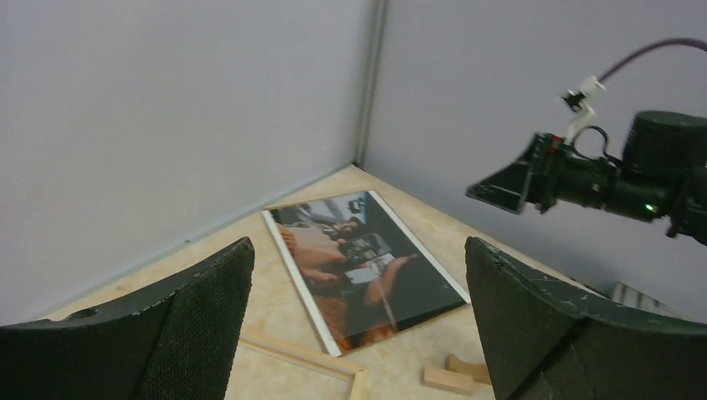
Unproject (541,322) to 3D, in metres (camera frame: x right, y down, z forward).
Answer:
(0.044, 0.029, 0.086)

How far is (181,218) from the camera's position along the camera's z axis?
2.328ft

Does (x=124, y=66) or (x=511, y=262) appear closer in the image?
(x=511, y=262)

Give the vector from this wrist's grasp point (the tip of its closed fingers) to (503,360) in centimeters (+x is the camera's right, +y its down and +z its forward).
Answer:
(4.3, 2.9, -4.2)

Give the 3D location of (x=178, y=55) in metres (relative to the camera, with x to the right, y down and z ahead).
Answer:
(-0.289, -0.232, 0.572)

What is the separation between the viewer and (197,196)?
2.357ft

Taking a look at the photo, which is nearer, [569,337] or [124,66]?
[569,337]

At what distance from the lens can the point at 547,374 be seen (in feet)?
0.273

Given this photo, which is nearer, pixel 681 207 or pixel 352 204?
pixel 681 207

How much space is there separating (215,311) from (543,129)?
80.6 cm

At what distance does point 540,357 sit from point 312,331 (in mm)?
554

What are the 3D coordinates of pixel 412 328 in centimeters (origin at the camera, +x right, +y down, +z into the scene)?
(9.1, 22.3, 62.3)

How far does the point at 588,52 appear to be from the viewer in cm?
66.1

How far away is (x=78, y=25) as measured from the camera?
0.458 metres

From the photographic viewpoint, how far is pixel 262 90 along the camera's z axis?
73.0 centimetres

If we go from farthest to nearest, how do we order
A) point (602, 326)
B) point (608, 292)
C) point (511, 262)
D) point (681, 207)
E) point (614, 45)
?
1. point (608, 292)
2. point (614, 45)
3. point (681, 207)
4. point (511, 262)
5. point (602, 326)

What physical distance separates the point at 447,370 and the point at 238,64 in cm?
63.6

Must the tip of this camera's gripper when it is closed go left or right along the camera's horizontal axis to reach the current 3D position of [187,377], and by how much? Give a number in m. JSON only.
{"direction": "left", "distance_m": 0.044}

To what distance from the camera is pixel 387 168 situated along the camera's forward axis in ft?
3.511

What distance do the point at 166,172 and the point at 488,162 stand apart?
695 mm

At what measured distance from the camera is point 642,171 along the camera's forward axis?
38.3 cm

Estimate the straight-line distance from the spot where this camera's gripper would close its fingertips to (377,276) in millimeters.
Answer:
578

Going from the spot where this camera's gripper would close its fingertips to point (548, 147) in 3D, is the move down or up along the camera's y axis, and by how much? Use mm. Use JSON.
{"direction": "up", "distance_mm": 80}

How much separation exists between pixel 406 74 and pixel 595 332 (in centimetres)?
91.7

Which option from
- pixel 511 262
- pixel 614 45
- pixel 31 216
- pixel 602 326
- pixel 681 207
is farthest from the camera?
pixel 614 45

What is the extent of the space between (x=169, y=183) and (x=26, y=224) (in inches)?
8.13

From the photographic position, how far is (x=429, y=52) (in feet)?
2.798
